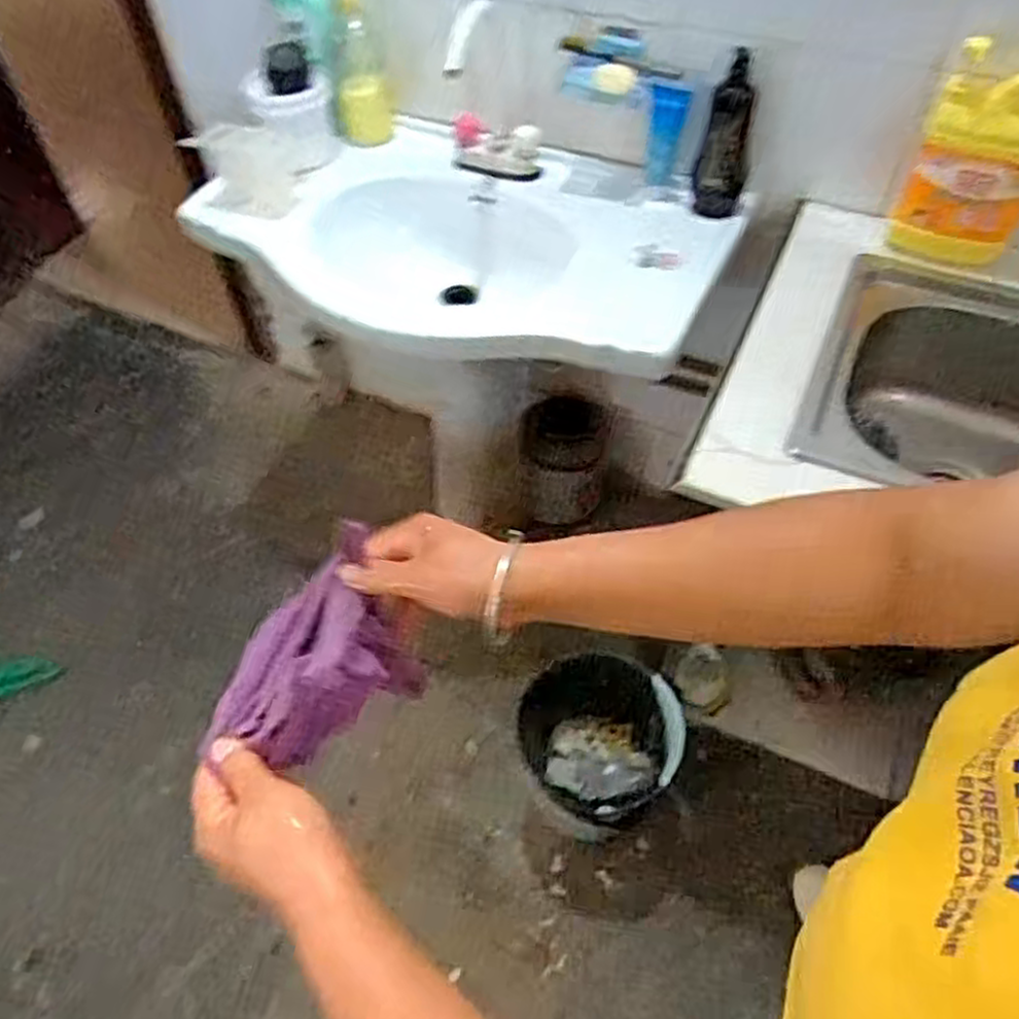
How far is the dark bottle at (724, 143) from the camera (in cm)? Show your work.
Opposite edges: (749, 49), (704, 216)
True size ~ 23.5 cm
Size in pixels = sqrt((749 - 704)**2 + (216 - 49)**2) = 173 px
Focal length ~ 780 px
Distance = focal length * true size / size in pixels = 780 * 23.5 / 173 = 106.0 cm
